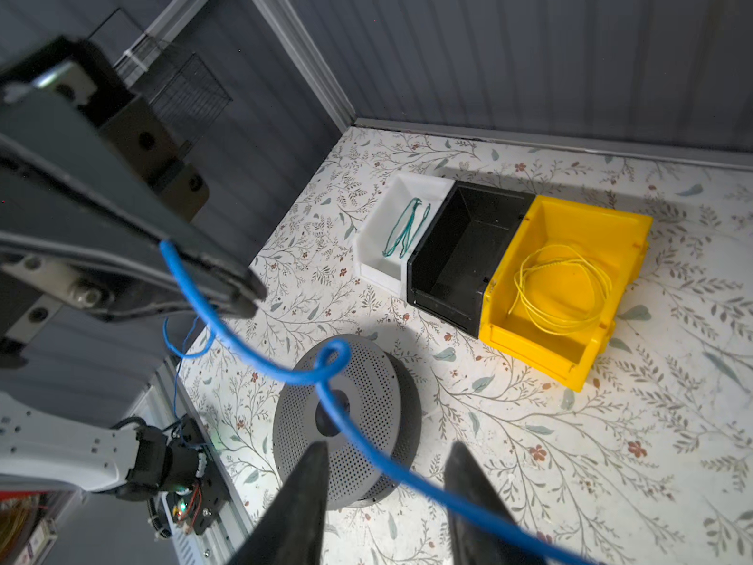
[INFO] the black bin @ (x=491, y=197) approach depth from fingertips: 0.38 m
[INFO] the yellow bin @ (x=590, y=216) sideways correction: Right 0.23 m
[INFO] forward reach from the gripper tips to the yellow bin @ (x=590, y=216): 0.29 m
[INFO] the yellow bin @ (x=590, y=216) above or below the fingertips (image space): Above
